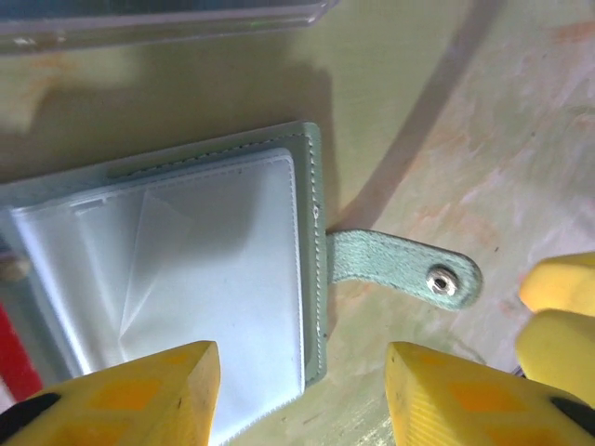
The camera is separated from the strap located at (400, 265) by 123 mm.
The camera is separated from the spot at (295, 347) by 129 mm.
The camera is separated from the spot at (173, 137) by 86 mm.
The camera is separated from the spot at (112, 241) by 79 mm.
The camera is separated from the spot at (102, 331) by 85 mm.
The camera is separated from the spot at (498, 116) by 173 mm.
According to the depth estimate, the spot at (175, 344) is 98 mm from the camera.
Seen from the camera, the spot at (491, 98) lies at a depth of 163 mm.
